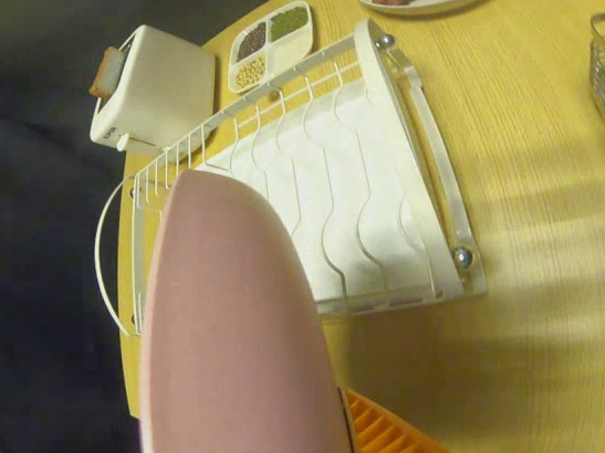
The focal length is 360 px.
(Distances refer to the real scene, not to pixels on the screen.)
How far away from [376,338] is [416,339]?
0.038m

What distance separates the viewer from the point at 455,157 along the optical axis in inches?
11.28

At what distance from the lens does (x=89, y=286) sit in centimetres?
86.9

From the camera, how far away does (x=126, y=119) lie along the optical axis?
421 millimetres

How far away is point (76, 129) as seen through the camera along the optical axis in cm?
86.3

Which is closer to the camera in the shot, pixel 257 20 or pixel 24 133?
pixel 257 20

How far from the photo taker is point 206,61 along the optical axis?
21.26 inches

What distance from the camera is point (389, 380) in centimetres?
27.7

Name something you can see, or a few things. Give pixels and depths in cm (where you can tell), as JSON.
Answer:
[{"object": "dish rack", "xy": [350, 182], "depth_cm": 34.5}, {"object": "broad pink oval plate", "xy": [240, 404]}]

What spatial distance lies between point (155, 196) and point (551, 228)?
19.87 inches

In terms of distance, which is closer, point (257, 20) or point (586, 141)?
point (586, 141)

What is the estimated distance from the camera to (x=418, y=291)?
27.7cm

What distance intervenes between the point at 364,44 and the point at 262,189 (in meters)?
0.241

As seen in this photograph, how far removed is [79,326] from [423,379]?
3.007 ft

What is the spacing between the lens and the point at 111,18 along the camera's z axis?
525 millimetres

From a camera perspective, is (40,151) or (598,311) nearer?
(598,311)

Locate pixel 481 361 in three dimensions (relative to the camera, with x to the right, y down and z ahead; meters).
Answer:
(0.137, 0.116, 0.233)

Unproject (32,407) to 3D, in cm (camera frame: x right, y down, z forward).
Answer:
(-70.2, 51.2, 61.9)
